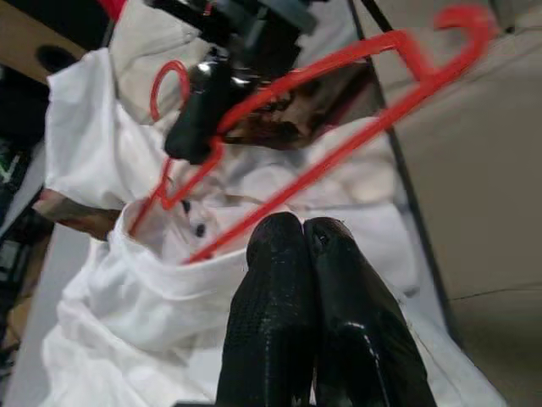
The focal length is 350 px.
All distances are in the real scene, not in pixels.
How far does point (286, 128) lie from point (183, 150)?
0.265 feet

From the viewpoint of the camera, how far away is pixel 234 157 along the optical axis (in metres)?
0.269

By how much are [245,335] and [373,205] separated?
153 millimetres

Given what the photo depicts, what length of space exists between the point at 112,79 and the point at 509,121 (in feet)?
2.954

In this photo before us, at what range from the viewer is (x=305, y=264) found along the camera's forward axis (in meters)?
0.071

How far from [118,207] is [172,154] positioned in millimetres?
121

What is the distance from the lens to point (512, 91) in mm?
870

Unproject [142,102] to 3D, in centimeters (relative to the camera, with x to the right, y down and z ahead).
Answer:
(-12.3, -9.6, 32.5)

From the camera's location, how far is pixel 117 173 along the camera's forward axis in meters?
0.302

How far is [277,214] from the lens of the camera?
90 millimetres

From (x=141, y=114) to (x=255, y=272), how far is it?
0.987 feet

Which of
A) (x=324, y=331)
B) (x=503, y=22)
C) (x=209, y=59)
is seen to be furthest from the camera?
(x=503, y=22)

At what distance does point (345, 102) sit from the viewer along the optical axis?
0.766 ft

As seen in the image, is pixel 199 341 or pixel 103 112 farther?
pixel 103 112

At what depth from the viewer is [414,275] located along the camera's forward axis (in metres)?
0.177

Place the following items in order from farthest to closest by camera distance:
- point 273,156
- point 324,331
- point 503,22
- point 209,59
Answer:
1. point 503,22
2. point 273,156
3. point 209,59
4. point 324,331

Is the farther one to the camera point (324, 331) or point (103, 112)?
point (103, 112)

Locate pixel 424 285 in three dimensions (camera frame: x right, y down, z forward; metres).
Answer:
(0.078, 0.042, 0.180)

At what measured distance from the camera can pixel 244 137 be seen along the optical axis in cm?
26.9

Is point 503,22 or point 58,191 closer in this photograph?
point 58,191

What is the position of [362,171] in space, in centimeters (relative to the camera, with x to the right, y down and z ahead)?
(5.4, -2.0, 21.3)

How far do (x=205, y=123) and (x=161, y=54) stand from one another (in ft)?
0.538

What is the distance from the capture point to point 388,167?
0.683 ft
